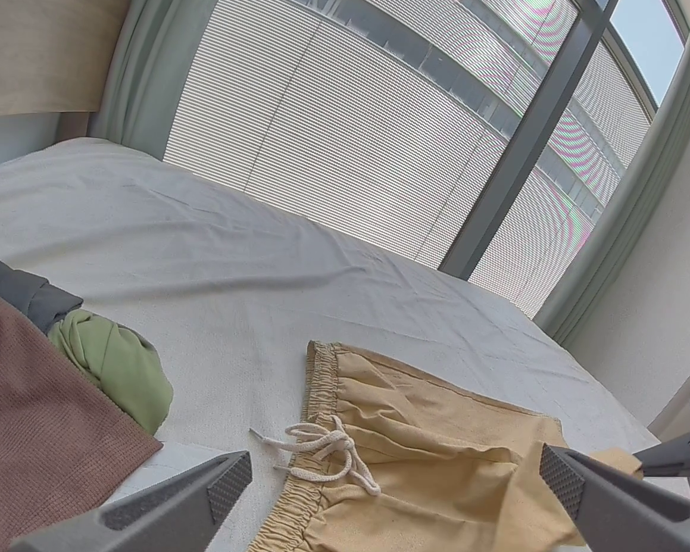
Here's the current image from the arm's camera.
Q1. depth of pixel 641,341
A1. 1293 millimeters

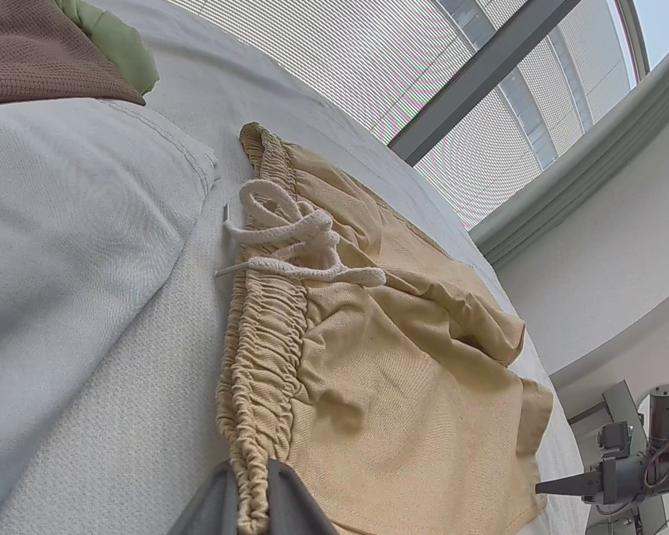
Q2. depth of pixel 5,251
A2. 54 millimeters

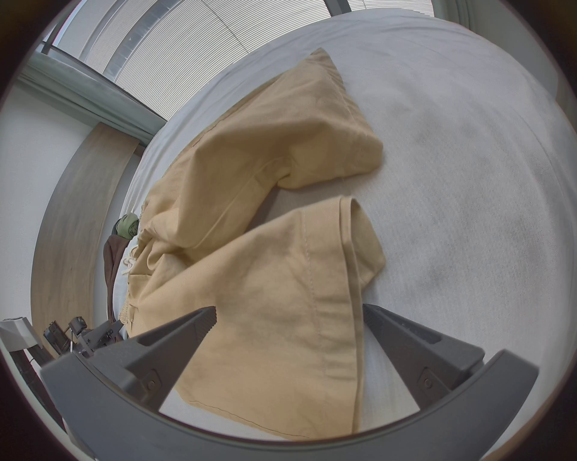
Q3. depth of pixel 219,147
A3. 82 millimeters

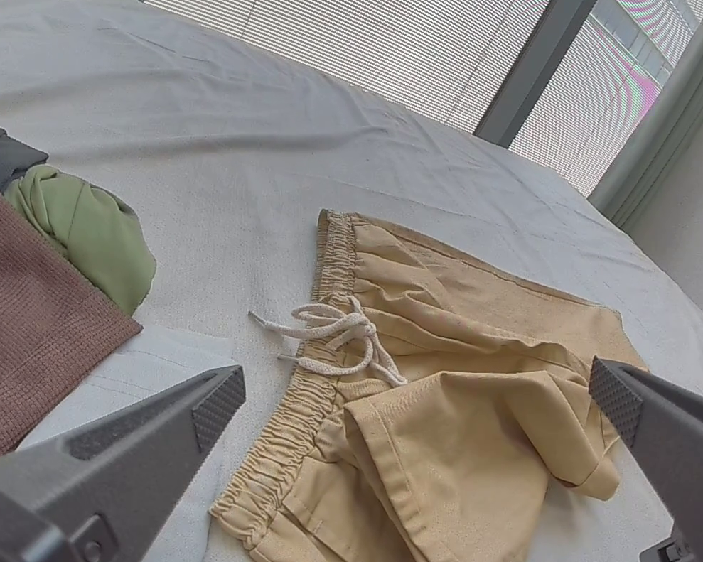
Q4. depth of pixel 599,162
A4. 1493 millimeters

